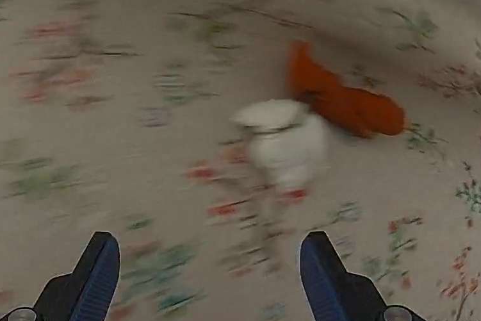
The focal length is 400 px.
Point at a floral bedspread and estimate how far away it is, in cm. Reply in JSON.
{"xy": [95, 27], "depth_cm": 18.2}
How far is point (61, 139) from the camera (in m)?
0.163
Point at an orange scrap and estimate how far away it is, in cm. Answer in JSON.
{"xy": [344, 98], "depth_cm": 18.8}
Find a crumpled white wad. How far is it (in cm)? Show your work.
Location: (284, 144)
Endpoints: (270, 99), (308, 184)
Apparent span = √((308 − 270)² + (184 − 99)²) = 93 px
Actual span ≈ 4.5 cm
Distance from the camera = focal length × actual span ÷ apparent span = 400 × 4.5 ÷ 93 = 19.4 cm
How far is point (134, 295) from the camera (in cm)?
14.9
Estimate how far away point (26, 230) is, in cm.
14.6
